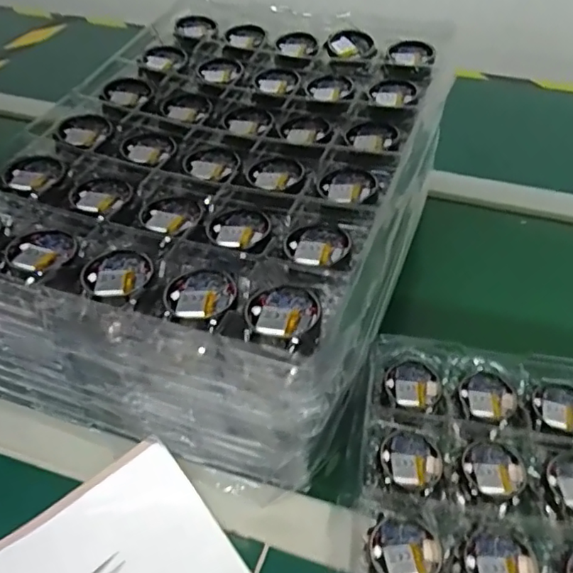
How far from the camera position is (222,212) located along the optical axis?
0.406 m

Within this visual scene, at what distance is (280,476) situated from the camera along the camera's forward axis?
360mm

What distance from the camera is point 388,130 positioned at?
18.28 inches

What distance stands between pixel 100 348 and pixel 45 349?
55mm

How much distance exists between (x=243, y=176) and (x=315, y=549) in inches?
10.61

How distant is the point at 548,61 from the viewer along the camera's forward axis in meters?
1.698

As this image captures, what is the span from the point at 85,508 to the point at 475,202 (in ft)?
1.565

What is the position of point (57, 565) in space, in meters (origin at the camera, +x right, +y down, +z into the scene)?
(-0.147, 0.180, 0.345)

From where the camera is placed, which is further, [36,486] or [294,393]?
[36,486]

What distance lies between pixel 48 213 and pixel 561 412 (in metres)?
0.404

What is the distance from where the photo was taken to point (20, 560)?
35.0 centimetres

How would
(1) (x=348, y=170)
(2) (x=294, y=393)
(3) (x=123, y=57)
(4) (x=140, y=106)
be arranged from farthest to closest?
(3) (x=123, y=57) > (4) (x=140, y=106) > (1) (x=348, y=170) > (2) (x=294, y=393)

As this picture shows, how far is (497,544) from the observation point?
329 millimetres

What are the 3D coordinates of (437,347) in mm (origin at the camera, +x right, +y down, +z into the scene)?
(126, 51, 457)

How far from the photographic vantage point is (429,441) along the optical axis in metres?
0.391

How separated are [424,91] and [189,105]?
20.6 cm

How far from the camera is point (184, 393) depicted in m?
0.324

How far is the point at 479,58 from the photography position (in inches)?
65.02

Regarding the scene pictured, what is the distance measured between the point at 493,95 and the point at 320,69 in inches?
13.47

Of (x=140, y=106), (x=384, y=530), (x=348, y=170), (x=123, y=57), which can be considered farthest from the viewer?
(x=123, y=57)

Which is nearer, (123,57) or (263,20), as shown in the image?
(123,57)

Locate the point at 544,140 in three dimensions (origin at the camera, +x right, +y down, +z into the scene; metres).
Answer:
(0.328, -0.183, 0.719)

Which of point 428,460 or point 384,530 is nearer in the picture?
point 384,530
